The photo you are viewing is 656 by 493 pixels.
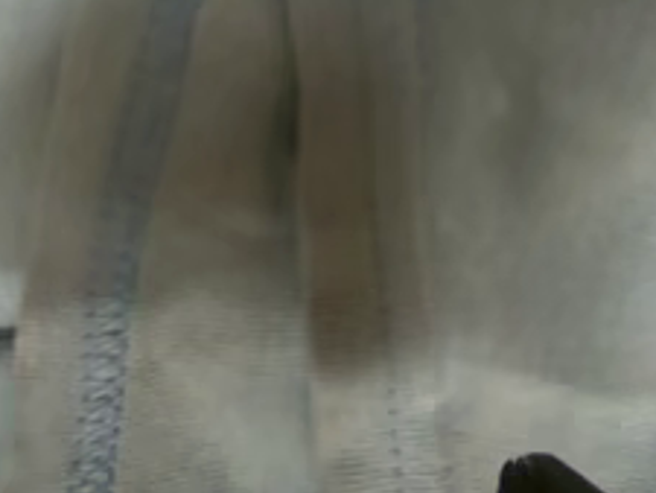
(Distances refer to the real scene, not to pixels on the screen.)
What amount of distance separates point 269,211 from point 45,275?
0.031 meters

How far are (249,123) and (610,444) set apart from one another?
64 mm

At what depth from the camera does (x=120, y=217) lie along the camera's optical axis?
122mm

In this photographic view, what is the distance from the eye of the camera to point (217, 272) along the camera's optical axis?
125mm

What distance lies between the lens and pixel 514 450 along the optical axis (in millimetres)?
131

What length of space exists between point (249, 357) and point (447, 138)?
3.9cm

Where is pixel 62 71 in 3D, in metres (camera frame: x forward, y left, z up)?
(0.121, 0.035, 0.023)

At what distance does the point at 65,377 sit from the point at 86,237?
0.019m

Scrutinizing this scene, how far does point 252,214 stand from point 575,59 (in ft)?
0.151

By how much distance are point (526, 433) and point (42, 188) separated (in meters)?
0.072

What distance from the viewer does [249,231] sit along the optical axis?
125 mm

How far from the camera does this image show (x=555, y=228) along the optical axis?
12.7 cm

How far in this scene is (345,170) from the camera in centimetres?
12.2

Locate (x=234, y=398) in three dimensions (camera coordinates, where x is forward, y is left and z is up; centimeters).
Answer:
(13.0, 1.3, -2.0)

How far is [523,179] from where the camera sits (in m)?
0.126

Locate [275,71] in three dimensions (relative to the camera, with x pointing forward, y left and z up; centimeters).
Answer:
(12.0, 0.7, 2.3)

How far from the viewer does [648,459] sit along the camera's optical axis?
0.133m

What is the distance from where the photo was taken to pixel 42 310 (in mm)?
123
